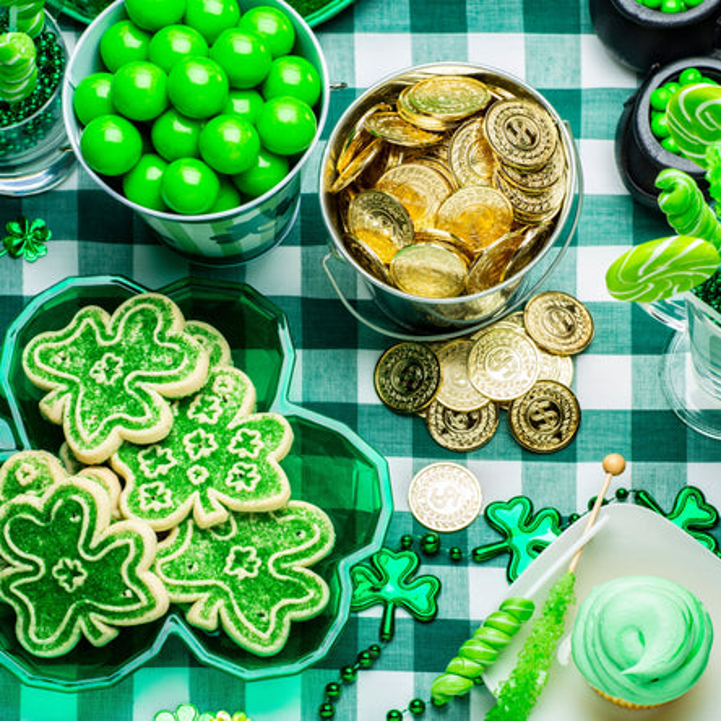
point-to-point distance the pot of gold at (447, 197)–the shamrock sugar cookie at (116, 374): 17 cm
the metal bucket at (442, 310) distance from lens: 76 cm
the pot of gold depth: 76 cm
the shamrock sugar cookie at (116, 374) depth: 76 cm
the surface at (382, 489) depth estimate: 78 cm
